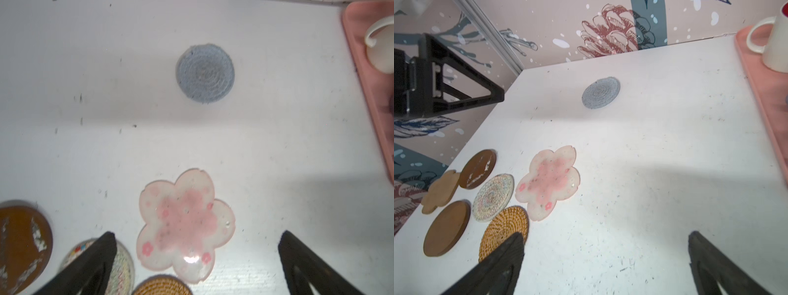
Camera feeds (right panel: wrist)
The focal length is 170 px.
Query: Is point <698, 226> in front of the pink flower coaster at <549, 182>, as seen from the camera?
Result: yep
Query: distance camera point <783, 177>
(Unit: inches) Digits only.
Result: 7.7
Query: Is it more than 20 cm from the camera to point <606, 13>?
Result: yep
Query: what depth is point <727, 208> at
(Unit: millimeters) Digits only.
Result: 207
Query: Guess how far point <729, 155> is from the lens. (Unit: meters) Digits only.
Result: 0.236
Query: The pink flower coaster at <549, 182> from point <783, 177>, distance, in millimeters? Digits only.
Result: 376
